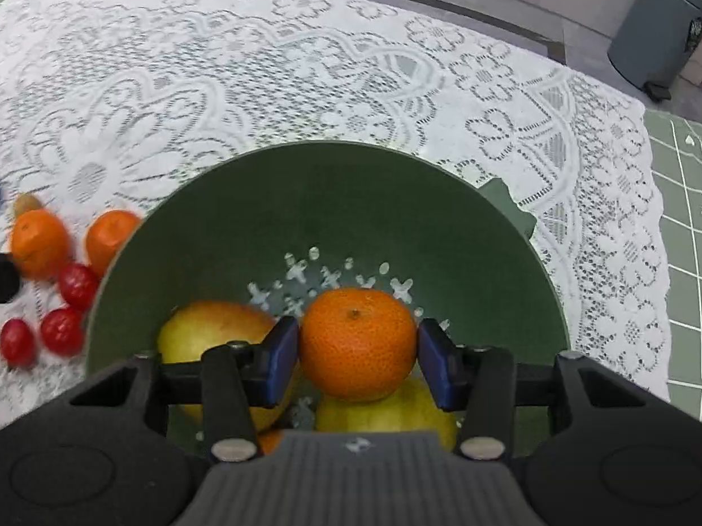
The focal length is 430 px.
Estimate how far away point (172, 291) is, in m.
0.19
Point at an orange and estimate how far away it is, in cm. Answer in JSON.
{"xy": [358, 340], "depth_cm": 13.8}
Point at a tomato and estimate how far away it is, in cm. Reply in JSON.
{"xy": [78, 284], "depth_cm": 20.6}
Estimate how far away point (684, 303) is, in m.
0.26
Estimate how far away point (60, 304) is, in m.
0.22
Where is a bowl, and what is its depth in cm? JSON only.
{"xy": [279, 225], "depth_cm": 22.1}
